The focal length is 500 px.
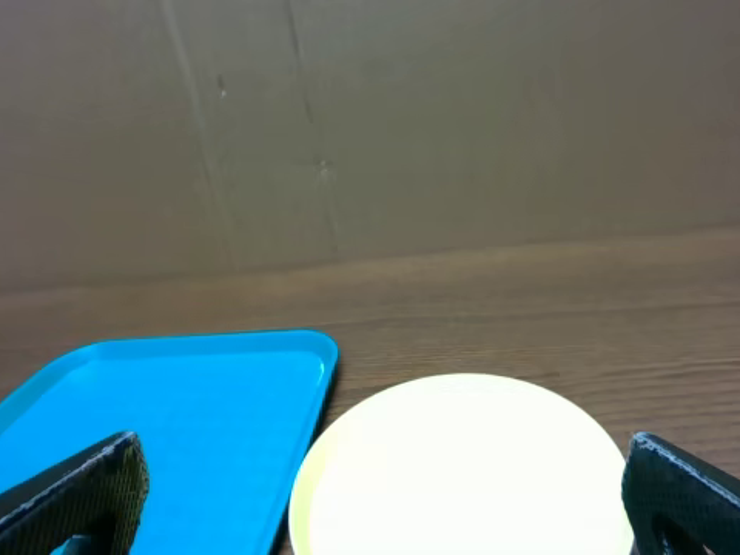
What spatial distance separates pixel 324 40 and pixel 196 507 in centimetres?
47.2

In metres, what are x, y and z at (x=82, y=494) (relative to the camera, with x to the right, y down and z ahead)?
(-0.044, 0.033, 0.077)

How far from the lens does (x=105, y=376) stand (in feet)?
1.604

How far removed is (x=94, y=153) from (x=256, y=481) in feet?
1.681

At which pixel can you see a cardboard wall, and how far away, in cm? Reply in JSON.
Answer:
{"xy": [355, 125], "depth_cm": 58.5}

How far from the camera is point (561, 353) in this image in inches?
16.05

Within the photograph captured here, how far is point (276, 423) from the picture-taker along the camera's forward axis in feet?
1.273

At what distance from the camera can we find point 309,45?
1.817ft

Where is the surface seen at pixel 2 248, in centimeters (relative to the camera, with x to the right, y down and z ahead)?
(-53.4, -4.2, 73.5)

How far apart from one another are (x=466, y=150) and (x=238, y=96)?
27.5 cm

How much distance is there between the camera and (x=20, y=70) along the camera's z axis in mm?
614

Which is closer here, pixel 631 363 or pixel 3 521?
pixel 3 521

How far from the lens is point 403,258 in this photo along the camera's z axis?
0.638 metres

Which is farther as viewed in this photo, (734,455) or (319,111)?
(319,111)

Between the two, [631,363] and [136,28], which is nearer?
[631,363]

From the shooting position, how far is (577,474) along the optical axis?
0.287 meters

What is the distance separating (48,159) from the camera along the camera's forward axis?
2.171 ft

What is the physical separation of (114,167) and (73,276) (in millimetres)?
195
